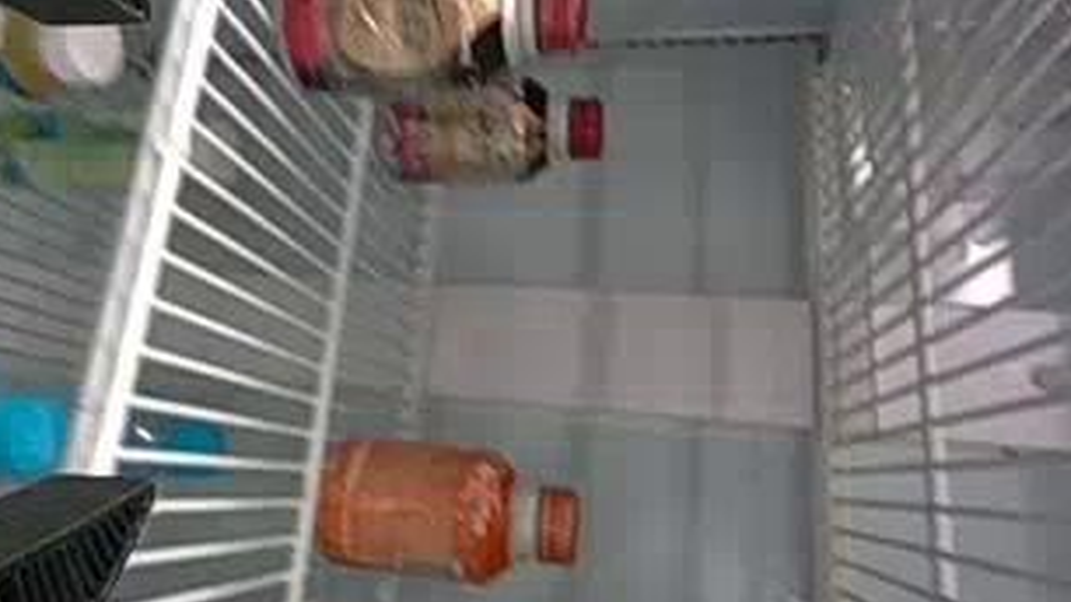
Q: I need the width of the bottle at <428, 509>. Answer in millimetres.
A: 61
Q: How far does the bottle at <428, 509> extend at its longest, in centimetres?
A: 12.8
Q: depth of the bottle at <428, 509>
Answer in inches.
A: 14.3
